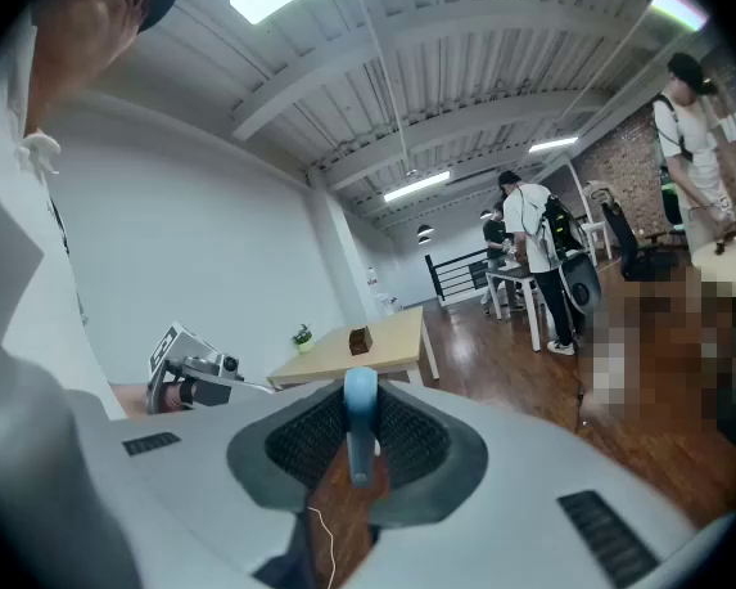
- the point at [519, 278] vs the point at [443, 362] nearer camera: point at [519, 278]
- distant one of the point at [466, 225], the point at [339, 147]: point at [466, 225]
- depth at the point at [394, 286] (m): 4.94
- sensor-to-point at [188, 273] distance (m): 0.84
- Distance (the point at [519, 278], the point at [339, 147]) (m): 2.47
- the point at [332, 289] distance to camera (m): 2.26
